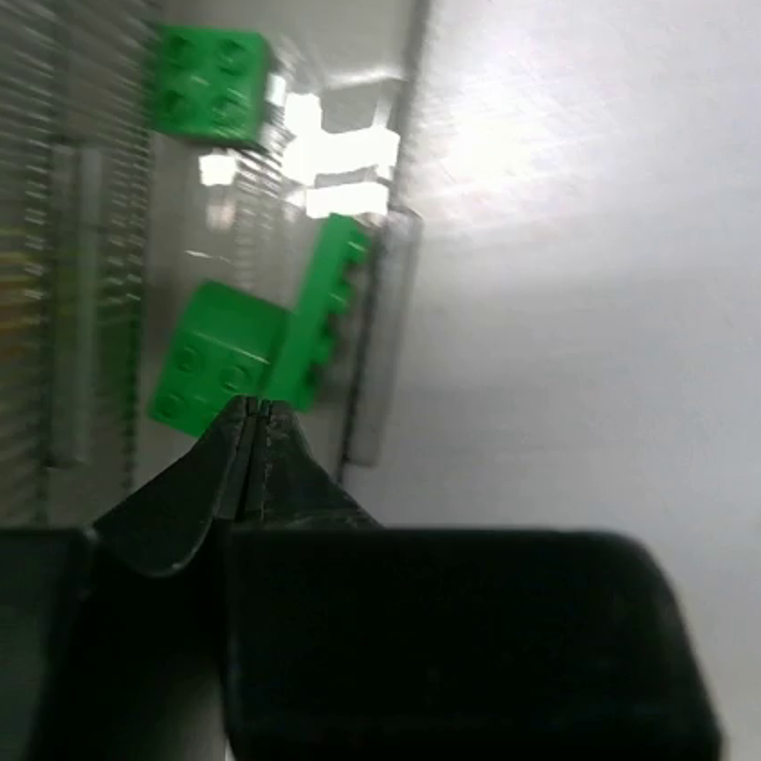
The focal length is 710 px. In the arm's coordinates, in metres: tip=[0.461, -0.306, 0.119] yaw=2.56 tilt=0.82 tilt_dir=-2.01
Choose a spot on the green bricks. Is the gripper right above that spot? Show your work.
Green bricks: at (210, 82)
Going straight down, the gripper lands at: (303, 375)
Error right in the picture ≈ -0.029 m
Error up in the picture ≈ 0.088 m
Picture right, in the arm's axes = (cos(yaw), sin(yaw)) = (cos(2.56), sin(2.56)) = (-0.836, 0.549)
Picture up, in the arm's axes = (-sin(yaw), cos(yaw)) = (-0.549, -0.836)
Move = error right * picture right + error up * picture up = -0.029 * (-0.836, 0.549) + 0.088 * (-0.549, -0.836) = (-0.024, -0.089) m
New position = tip + move = (0.461, -0.306) + (-0.024, -0.089) = (0.437, -0.395) m
Length of the move = sqrt((-0.024)^2 + (-0.089)^2) = 0.092 m
Lined up (within 0.02 m)? 0.092 >= 0.02, so no
